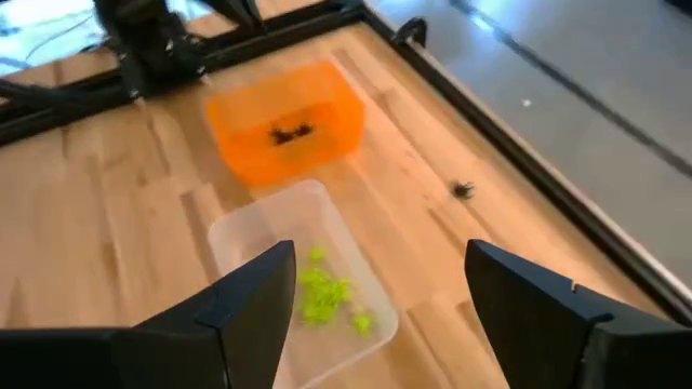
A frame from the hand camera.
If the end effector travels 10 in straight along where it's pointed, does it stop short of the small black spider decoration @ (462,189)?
yes
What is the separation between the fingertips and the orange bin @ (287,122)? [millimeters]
The gap is 448 mm.
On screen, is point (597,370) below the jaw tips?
Yes.
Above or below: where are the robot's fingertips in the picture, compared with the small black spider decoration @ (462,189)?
In the picture, the robot's fingertips are below the small black spider decoration @ (462,189).
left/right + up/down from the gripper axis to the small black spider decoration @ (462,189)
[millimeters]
It's 129 mm to the right and 97 mm down.
